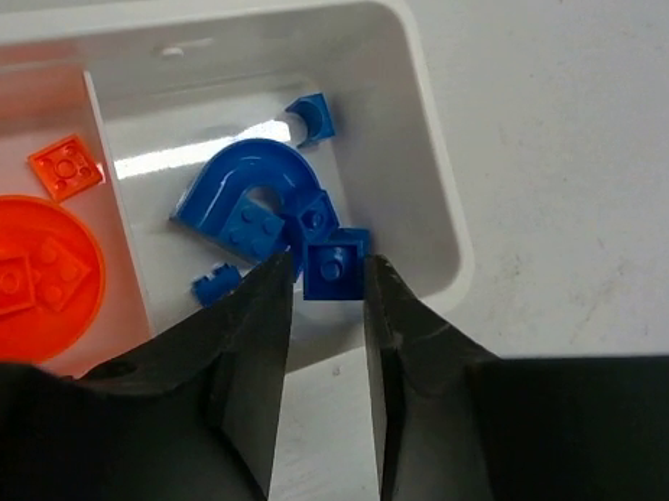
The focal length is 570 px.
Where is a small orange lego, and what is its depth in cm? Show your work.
Position in the image: (62, 166)
Endpoints: (41, 181), (90, 156)
Apparent size = √((90 − 41)² + (181 − 156)²) = 55 px
Actual size ≈ 1.6 cm
Depth = focal length × actual size ÷ apparent size = 570 × 1.6 ÷ 55 = 16.6 cm
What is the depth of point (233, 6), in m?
0.15
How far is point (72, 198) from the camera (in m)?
0.18
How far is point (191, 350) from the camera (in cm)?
8.4
